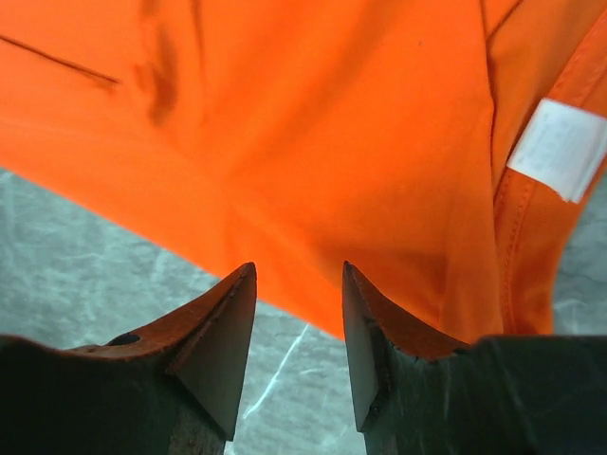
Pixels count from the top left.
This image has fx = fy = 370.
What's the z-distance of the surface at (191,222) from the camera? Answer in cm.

22.1 centimeters

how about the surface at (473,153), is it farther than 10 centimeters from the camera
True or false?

true

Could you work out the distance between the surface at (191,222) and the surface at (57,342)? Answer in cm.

24.3 centimeters

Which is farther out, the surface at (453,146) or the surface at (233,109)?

the surface at (233,109)

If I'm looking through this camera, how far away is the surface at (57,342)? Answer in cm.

35.2 centimeters

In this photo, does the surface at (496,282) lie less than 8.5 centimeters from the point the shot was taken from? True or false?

false

